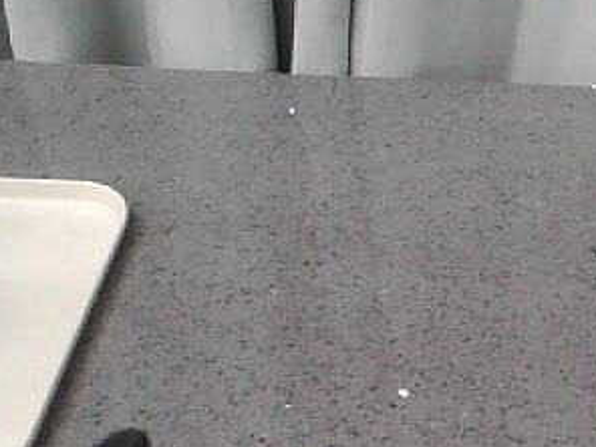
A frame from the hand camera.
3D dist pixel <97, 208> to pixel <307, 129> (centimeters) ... 14.8
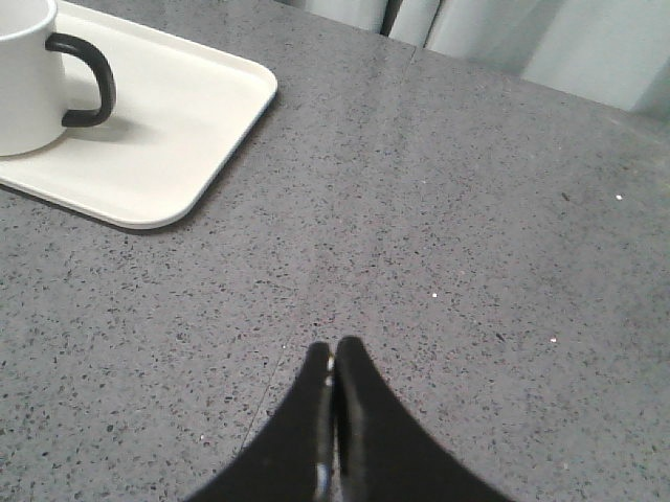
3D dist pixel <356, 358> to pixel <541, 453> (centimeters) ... 22.6
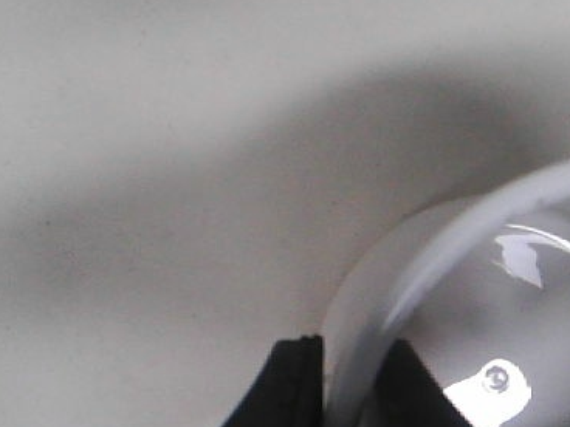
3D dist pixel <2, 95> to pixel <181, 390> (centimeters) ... 7.6
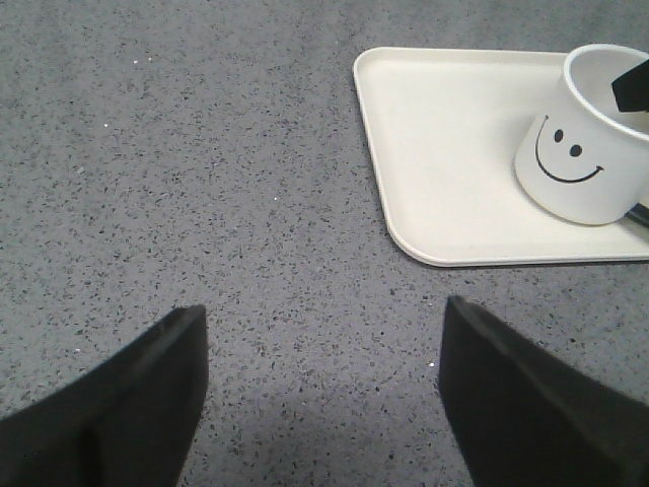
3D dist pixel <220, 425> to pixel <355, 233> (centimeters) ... 14.1
